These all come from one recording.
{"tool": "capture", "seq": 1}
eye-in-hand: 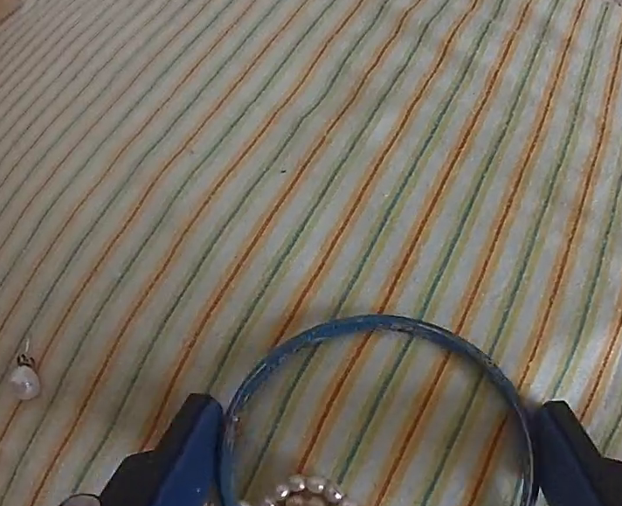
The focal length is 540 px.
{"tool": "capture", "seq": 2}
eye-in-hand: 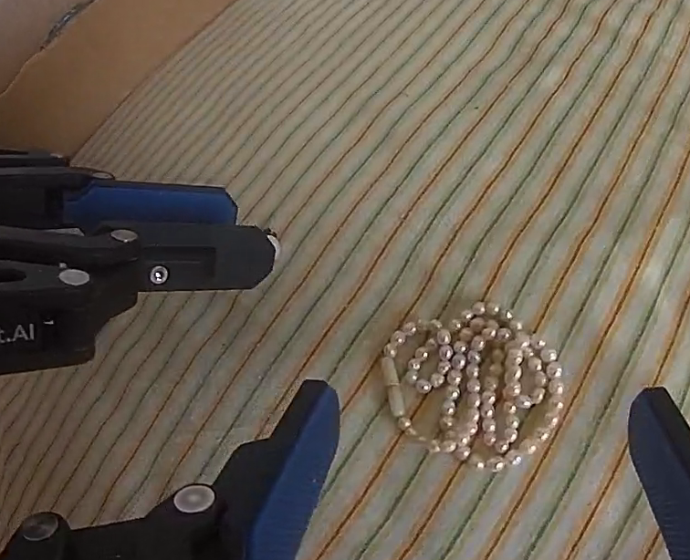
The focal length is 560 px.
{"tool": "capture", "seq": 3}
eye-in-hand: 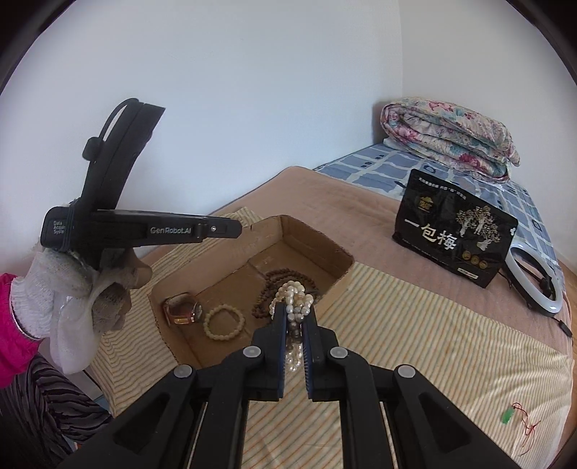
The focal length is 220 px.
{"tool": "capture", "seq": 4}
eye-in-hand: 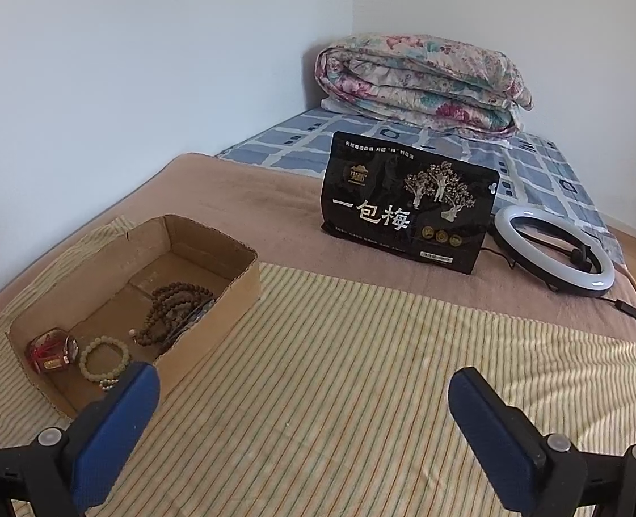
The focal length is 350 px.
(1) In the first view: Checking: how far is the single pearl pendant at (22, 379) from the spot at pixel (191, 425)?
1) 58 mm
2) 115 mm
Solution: 1
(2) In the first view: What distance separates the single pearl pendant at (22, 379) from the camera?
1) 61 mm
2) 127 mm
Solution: 2
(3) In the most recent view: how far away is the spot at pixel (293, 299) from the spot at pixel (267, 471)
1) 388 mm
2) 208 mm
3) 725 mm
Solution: 2
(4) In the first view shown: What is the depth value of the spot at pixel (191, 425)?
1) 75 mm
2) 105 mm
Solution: 2
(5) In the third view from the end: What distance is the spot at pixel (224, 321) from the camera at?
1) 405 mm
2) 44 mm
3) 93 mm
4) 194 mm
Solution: 4
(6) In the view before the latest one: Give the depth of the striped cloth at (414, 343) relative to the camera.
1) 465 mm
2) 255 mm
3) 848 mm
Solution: 2
